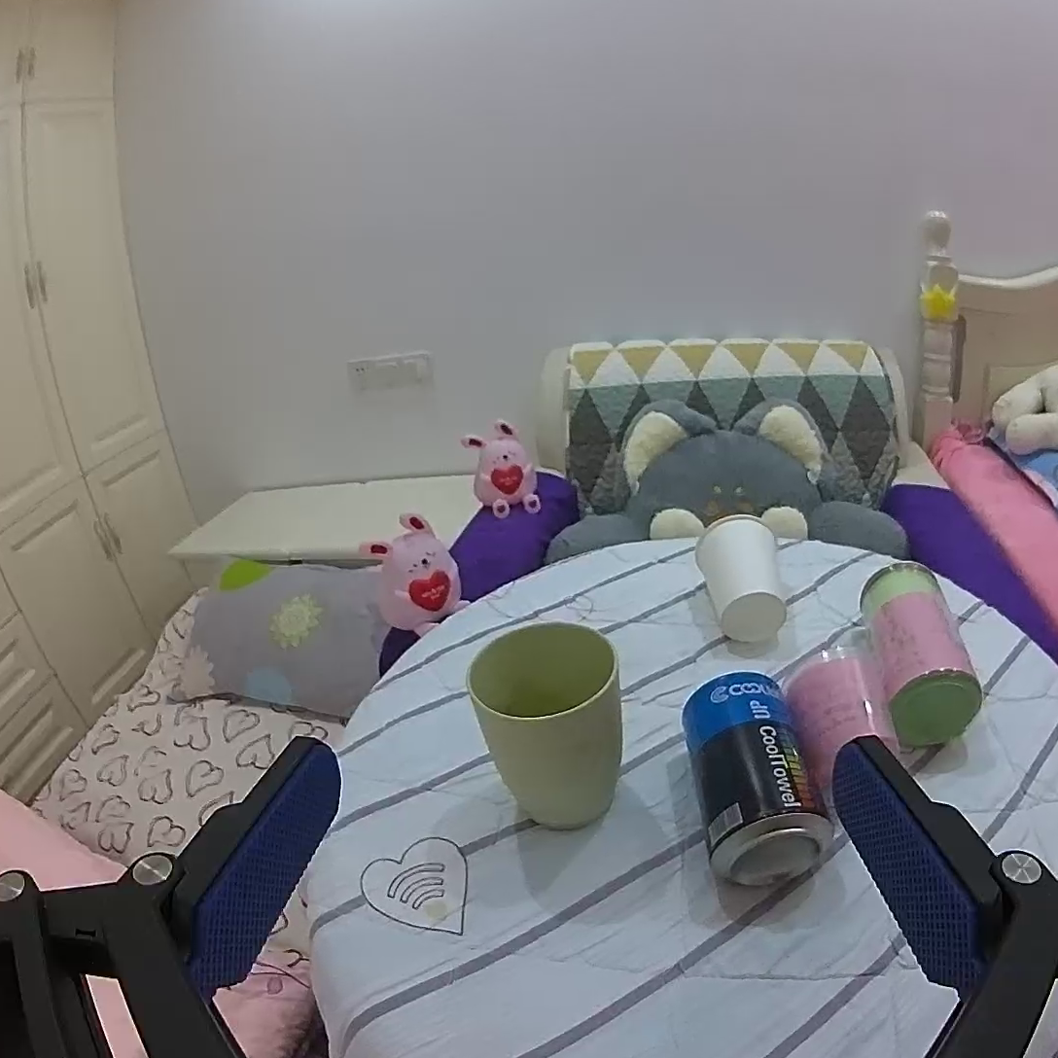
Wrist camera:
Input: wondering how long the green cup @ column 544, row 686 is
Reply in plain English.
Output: The overall length of the green cup @ column 544, row 686 works out to 118 millimeters.
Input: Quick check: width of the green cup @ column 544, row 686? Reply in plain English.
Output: Side to side, the width of the green cup @ column 544, row 686 is about 70 millimeters.
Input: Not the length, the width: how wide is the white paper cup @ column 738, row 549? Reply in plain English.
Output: For the white paper cup @ column 738, row 549, the width is 57 millimeters.
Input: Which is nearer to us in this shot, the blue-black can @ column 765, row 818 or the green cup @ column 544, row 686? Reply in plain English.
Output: When the blue-black can @ column 765, row 818 and the green cup @ column 544, row 686 are compared by distance to the camera, the closer is the blue-black can.
